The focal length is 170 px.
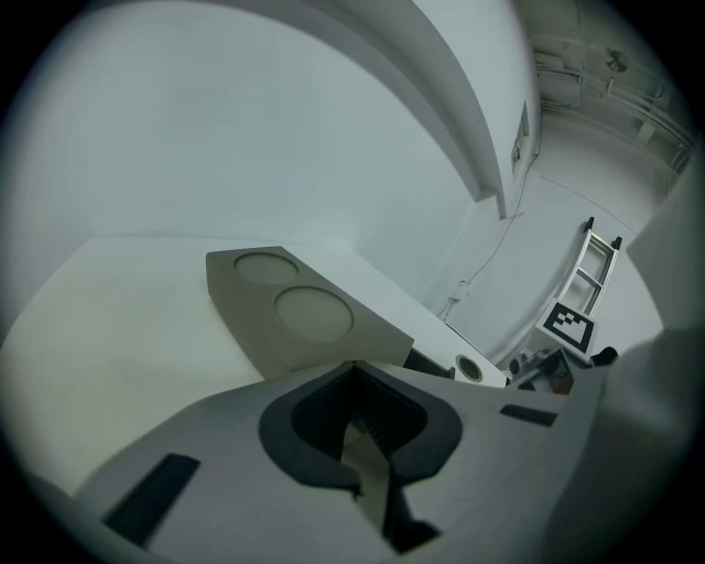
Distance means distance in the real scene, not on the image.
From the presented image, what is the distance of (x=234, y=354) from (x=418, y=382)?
0.182 m

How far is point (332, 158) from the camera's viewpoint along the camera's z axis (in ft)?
1.270

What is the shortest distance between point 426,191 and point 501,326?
1884mm

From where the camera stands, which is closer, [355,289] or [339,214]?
[355,289]

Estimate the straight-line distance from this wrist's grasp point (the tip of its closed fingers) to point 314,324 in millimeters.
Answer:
60

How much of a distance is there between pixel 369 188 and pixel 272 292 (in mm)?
491

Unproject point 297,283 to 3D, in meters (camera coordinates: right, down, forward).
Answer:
(-0.064, 0.002, 0.190)

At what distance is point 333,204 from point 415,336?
0.420 metres

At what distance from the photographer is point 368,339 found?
0.152 metres

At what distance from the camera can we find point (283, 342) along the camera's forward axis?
0.129 metres

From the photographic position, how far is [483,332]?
164.4cm

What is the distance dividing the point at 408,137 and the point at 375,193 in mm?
246

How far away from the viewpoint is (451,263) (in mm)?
1344

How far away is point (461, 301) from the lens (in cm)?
173.1

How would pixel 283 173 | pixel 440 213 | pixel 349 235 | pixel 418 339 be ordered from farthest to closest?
pixel 440 213 → pixel 349 235 → pixel 283 173 → pixel 418 339

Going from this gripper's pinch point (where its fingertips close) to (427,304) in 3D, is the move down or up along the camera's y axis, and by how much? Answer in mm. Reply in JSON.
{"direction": "down", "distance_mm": 171}

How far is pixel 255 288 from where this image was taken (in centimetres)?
15.7

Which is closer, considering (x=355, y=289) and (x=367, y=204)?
(x=355, y=289)

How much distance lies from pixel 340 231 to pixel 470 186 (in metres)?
1.009

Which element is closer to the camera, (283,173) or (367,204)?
(283,173)

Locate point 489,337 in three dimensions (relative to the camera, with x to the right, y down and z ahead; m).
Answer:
(1.640, 0.668, 1.606)

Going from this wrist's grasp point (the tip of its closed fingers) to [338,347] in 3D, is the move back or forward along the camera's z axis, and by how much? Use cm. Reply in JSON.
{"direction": "forward", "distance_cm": 2.7}

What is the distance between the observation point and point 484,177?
2.849ft

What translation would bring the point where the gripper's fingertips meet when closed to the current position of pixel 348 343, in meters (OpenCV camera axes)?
(-0.011, 0.001, 0.032)

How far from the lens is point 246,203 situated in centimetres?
33.7

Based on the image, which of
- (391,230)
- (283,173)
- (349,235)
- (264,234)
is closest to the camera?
(283,173)

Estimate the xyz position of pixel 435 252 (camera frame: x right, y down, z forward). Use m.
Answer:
(0.566, -0.199, 1.055)
